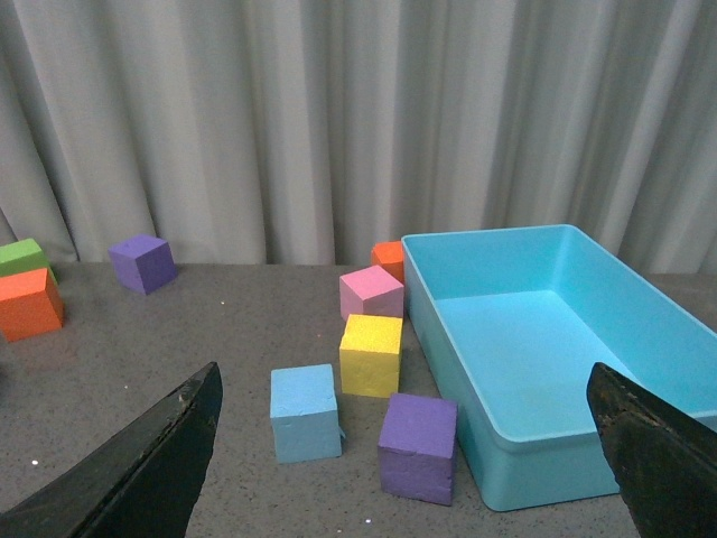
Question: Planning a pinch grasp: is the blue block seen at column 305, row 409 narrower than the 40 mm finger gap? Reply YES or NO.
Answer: NO.

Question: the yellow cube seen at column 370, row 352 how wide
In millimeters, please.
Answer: Roughly 60 mm.

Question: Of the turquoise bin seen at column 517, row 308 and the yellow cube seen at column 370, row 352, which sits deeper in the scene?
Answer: The turquoise bin.

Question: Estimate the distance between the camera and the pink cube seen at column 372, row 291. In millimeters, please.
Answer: Roughly 529 mm.

